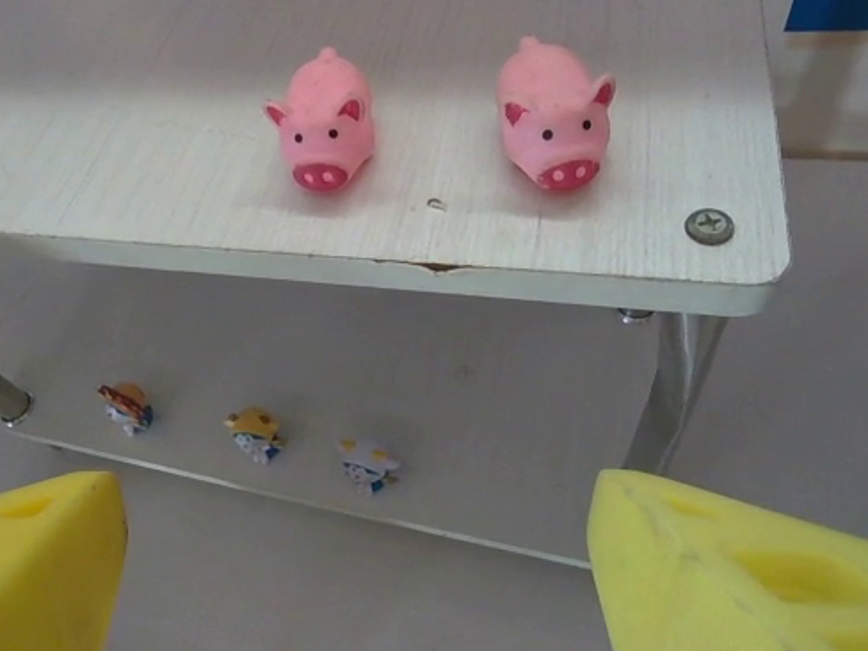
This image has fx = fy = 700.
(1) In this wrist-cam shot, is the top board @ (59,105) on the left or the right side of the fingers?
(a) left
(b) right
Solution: a
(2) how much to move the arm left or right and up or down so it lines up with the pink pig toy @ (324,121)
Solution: left: 1.0 cm; up: 1.1 cm
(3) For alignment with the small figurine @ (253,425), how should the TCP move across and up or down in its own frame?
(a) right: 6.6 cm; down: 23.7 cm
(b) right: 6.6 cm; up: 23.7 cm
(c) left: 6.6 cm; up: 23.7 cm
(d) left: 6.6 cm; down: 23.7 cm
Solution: d
